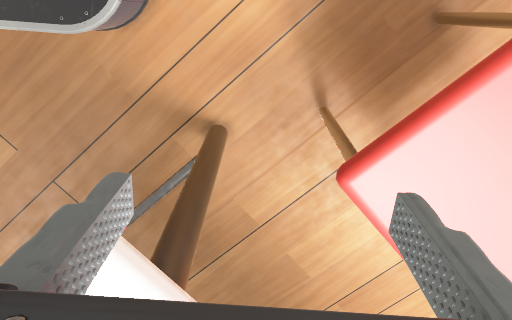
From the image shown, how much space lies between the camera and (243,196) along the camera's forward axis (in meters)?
1.142

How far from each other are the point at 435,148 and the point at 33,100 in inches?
39.83

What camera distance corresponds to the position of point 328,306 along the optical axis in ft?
4.229

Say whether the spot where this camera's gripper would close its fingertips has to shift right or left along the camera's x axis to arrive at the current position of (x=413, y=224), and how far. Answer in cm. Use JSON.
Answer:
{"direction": "right", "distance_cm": 5.5}

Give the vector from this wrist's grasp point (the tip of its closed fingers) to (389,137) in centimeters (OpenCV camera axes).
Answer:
(20.0, -5.3, 41.6)

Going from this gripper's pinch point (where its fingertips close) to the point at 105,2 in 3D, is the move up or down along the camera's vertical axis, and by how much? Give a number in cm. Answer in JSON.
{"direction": "up", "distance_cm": 31.6}

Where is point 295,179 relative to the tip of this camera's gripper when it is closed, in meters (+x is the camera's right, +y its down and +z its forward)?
(0.113, 0.039, 0.956)

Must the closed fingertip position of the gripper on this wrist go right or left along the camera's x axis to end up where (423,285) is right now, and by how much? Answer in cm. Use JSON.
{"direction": "right", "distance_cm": 5.4}

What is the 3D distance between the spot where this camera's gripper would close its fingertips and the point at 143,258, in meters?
0.243

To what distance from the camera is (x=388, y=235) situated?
2.076ft

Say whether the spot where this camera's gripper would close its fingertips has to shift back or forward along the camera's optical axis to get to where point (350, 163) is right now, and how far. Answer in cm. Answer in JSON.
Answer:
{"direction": "forward", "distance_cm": 43.8}

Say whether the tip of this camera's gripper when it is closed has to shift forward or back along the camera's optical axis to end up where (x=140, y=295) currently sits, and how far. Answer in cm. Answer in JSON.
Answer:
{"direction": "forward", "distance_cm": 17.7}

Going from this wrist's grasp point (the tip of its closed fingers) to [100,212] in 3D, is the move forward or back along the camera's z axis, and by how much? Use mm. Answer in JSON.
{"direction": "back", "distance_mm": 35}

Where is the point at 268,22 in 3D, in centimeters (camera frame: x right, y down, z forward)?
(3.2, -34.8, 96.1)

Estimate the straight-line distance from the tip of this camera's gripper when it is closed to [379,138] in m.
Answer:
0.472

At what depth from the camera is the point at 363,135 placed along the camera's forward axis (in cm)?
106.6

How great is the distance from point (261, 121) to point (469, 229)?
1.939 ft

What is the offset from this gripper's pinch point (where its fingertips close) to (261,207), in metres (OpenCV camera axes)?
(0.014, 0.126, 0.992)

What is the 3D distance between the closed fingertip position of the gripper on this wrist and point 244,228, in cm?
103.9

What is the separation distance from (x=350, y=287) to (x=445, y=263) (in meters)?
1.232
